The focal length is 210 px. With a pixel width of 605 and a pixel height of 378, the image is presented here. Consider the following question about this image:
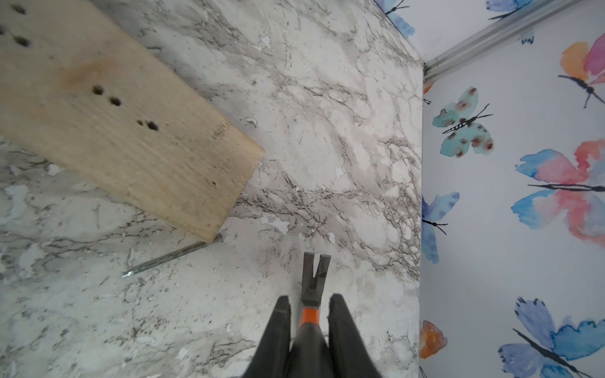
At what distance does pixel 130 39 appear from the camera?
128mm

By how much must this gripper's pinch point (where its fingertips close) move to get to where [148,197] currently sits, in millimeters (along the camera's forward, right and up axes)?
(30, -93, 45)

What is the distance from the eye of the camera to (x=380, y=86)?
35.6cm

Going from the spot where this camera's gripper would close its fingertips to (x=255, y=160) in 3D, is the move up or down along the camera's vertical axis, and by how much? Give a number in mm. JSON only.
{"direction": "up", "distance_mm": 71}

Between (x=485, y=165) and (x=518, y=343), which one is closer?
(x=518, y=343)

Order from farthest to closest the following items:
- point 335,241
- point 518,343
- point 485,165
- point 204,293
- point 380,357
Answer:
point 485,165 → point 518,343 → point 380,357 → point 335,241 → point 204,293

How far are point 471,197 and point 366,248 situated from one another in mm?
271

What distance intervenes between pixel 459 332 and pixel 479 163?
0.29m

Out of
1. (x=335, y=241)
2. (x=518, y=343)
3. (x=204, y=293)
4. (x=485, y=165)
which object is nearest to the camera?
(x=204, y=293)

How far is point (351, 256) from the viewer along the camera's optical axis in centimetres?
27.4

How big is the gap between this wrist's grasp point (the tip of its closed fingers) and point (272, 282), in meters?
0.12

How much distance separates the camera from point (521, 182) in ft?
1.18

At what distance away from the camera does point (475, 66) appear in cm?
45.6

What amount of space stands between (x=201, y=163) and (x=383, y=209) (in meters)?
0.27

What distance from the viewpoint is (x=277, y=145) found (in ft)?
0.75

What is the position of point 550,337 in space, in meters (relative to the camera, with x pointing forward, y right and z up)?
(0.297, 0.347, -0.198)

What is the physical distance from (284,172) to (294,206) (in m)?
0.04

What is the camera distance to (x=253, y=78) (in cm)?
22.0

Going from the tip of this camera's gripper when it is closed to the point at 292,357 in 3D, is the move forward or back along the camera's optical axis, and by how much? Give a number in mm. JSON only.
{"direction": "back", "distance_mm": 31}

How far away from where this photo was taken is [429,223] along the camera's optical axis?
1.482 ft

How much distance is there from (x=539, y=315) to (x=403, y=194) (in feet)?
0.81

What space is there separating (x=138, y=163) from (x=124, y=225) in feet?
0.17

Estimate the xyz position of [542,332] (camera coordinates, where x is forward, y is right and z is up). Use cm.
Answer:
(30.4, 34.3, -19.5)

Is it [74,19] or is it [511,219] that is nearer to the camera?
[74,19]

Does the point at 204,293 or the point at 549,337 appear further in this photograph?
the point at 549,337

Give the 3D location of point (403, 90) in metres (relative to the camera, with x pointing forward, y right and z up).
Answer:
(0.401, 0.189, 0.172)

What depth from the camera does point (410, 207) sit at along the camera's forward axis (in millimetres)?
369
